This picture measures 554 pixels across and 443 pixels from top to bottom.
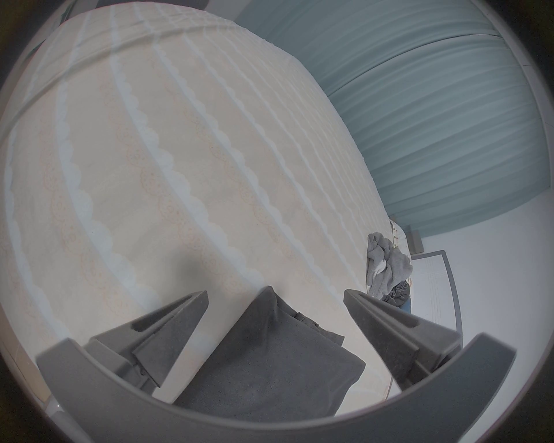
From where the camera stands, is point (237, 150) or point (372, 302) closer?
point (372, 302)

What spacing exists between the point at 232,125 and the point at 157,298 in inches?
8.09

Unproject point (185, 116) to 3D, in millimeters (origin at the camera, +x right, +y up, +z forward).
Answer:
(-101, 118, 129)

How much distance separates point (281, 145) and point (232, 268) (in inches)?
8.08

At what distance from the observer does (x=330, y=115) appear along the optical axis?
625mm

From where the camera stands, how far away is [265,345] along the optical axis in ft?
0.373

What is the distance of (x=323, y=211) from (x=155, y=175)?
255 mm

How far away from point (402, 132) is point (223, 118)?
1.455 meters

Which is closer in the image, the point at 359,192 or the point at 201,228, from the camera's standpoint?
the point at 201,228

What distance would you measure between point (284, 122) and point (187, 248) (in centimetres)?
28.5

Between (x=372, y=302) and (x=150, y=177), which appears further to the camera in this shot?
(x=150, y=177)

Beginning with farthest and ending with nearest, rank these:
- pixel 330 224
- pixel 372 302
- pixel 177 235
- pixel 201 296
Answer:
pixel 330 224 > pixel 177 235 > pixel 201 296 > pixel 372 302

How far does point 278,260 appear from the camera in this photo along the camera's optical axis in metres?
0.171

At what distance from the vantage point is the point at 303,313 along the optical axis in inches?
6.94

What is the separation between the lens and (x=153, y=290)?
0.084 meters

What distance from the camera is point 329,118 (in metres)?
0.578

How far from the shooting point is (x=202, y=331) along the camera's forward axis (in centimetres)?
9.8

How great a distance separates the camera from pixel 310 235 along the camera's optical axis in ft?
0.740

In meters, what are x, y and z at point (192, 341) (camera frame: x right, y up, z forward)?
(-0.067, -0.096, 0.090)

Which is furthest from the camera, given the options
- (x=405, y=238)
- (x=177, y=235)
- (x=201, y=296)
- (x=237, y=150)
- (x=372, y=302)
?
(x=405, y=238)

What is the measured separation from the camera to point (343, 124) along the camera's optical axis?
82.4 cm

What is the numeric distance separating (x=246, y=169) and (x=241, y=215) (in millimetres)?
59

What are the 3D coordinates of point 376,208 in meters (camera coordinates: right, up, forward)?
(0.543, 0.071, 0.713)
